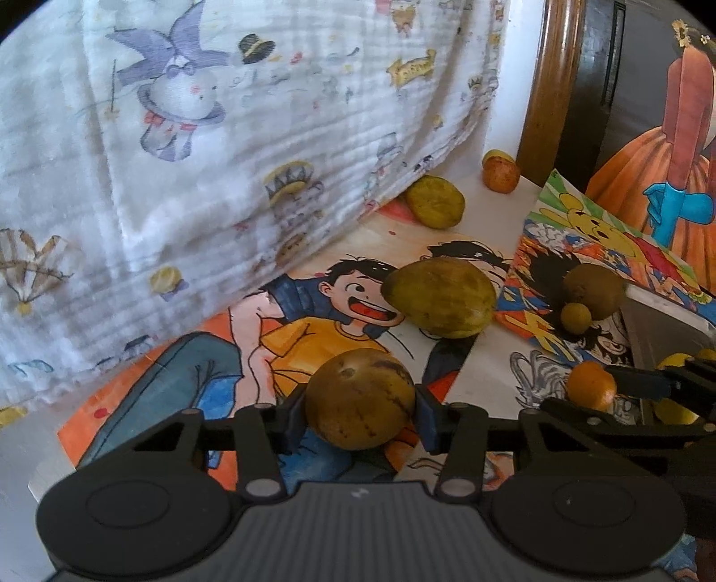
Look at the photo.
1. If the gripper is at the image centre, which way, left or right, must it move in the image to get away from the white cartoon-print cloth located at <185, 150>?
right
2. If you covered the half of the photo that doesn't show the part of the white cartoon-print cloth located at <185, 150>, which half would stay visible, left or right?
left
